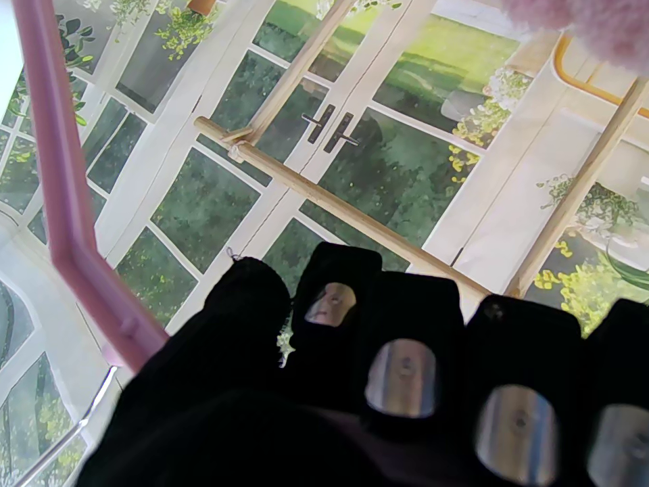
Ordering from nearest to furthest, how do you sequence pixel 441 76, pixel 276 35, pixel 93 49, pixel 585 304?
1. pixel 585 304
2. pixel 441 76
3. pixel 276 35
4. pixel 93 49

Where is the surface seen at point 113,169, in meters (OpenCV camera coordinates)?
(-0.434, -0.155, 0.831)

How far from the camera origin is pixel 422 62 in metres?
0.560

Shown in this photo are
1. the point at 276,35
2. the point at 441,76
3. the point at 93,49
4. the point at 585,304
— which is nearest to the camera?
the point at 585,304

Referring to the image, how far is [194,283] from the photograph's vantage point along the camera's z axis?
662 millimetres

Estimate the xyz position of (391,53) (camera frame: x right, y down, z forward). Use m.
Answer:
(0.111, -0.308, 0.589)

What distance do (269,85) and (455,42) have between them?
1.101ft

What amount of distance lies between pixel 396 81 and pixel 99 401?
2.332ft

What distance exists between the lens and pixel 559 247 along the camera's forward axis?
444mm

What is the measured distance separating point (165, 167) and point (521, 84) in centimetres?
64.7

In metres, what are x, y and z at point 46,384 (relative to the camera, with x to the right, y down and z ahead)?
(-0.497, 0.255, 0.728)

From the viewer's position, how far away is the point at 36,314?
0.788m

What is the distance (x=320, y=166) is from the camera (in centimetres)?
60.5

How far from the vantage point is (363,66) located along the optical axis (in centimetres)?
60.8

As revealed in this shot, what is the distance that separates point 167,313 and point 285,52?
1.686 feet

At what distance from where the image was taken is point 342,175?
22.91 inches

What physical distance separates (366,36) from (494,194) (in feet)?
1.165

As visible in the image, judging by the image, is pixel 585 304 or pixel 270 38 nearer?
pixel 585 304

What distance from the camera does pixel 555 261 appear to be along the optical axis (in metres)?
0.441

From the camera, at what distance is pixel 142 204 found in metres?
0.768

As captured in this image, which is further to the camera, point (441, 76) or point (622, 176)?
point (441, 76)

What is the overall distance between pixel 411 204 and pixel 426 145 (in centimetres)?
9.1

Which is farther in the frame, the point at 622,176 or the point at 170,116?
the point at 170,116
